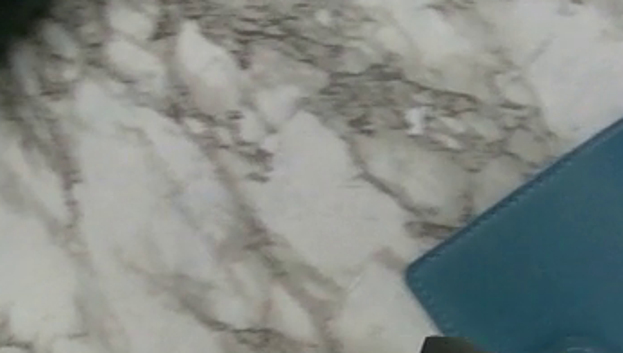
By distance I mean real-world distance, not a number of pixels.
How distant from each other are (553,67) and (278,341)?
4.96 inches

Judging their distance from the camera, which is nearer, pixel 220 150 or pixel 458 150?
pixel 458 150

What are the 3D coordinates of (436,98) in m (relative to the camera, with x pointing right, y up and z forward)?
(0.039, 0.024, 0.256)

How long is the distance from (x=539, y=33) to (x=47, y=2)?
0.200m

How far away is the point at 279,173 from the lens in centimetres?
27.7

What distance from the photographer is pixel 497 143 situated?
0.810ft

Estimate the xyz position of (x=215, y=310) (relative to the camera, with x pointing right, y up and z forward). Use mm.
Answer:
(-36, -50, 285)

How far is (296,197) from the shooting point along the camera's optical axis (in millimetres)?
274

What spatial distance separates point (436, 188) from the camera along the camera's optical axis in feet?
0.833

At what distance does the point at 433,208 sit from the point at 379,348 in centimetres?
4.9

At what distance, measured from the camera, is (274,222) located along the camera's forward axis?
0.909 feet

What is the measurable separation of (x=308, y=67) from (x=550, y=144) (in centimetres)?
8.5

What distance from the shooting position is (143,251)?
11.82 inches

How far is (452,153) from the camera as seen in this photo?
0.828ft

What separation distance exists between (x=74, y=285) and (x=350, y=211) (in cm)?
12.6

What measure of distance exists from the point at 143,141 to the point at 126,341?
0.260 ft

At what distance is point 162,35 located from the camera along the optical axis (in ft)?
0.992

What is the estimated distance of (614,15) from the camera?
236 mm

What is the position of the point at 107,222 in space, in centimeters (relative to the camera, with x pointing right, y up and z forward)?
(-8.3, -1.9, 30.9)
